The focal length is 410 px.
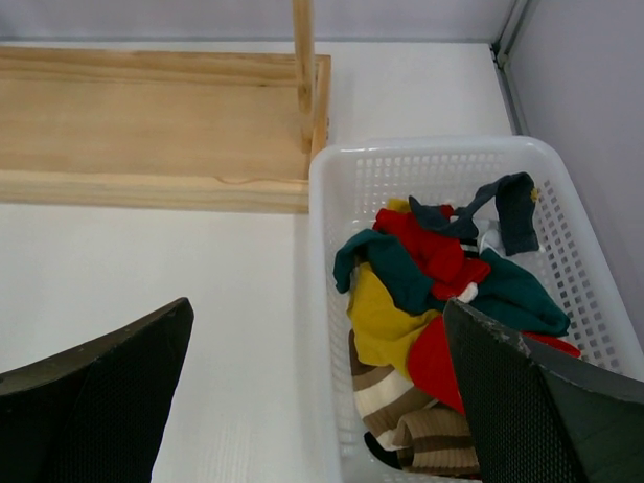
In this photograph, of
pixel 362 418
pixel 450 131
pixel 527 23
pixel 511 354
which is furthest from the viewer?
pixel 527 23

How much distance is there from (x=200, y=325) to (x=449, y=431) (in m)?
0.274

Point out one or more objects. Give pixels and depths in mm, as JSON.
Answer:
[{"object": "socks", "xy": [441, 286], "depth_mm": 382}, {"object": "white basket", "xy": [431, 148], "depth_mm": 438}]

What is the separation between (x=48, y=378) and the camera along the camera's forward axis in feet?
0.249

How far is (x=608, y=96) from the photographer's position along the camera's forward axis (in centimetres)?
44.6

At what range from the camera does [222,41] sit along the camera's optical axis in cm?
69.9

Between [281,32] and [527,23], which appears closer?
[527,23]

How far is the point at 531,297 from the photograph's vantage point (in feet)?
1.162

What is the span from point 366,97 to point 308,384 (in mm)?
420

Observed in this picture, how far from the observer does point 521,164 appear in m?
0.449

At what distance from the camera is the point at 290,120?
1.922 ft

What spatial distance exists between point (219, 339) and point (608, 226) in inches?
17.53

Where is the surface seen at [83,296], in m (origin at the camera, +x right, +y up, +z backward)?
(-0.275, -0.063, -0.469)

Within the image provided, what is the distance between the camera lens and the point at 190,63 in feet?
1.936

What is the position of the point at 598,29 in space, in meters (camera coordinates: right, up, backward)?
(0.317, 0.243, -0.465)

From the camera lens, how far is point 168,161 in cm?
55.4

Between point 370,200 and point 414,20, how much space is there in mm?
379

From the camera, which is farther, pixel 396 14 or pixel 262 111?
pixel 396 14
